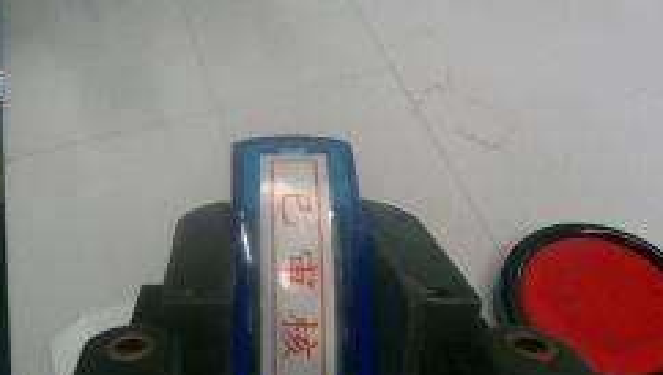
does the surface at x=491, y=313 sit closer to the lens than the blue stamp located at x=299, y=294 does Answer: Nope.
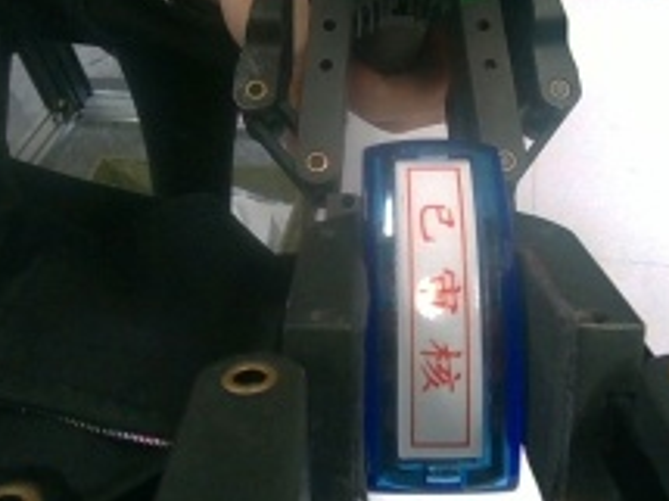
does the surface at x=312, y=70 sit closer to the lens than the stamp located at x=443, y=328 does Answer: Nope.
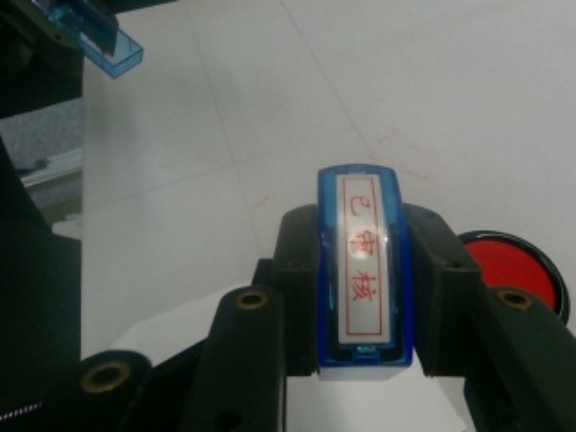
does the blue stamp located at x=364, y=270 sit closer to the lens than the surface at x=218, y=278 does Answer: Yep.
